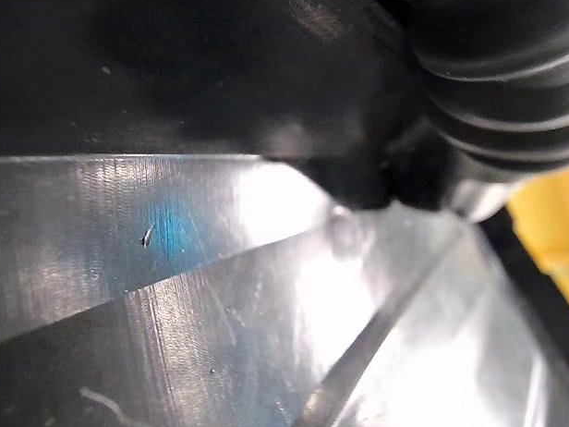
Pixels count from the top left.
Quick one: depth of pixel x=86, y=254 (mm)? Tell me briefly.
The depth is 52 mm.

Quick one: depth of pixel x=181, y=166 (mm)? Tell me briefly.
The depth is 67 mm.

Quick one: depth of pixel x=66, y=379 (mm)? Tell me briefly.
The depth is 46 mm.

Quick one: depth of pixel x=512, y=98 (mm)? Tell me briefly.
The depth is 44 mm.

